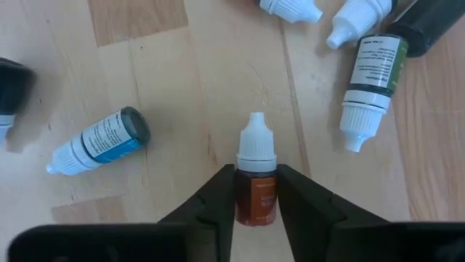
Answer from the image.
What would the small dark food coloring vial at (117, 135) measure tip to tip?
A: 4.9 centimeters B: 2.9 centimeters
A
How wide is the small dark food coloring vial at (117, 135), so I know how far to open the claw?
1.7 centimeters
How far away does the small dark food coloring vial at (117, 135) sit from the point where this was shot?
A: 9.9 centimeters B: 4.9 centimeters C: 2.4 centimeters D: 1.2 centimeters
A
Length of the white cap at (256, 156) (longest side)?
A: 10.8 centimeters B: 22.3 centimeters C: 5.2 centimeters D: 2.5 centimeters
D
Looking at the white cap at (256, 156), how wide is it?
1.4 centimeters
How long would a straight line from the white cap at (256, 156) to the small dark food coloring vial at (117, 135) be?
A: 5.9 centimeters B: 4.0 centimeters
A
